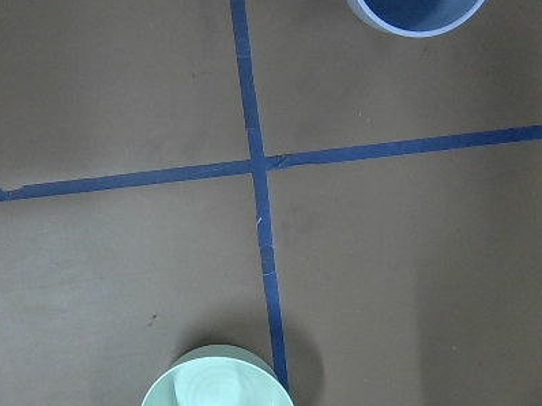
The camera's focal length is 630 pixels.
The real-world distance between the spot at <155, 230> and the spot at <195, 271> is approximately four centimetres.
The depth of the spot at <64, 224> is forty-seven centimetres.
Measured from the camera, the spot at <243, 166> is forty-six centimetres away.
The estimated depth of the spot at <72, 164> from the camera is forty-six centimetres.
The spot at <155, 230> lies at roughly forty-seven centimetres from the camera.
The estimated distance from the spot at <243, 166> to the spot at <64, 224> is fourteen centimetres.
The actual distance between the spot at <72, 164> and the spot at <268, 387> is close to twenty-three centimetres.
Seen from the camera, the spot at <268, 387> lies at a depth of forty-nine centimetres.
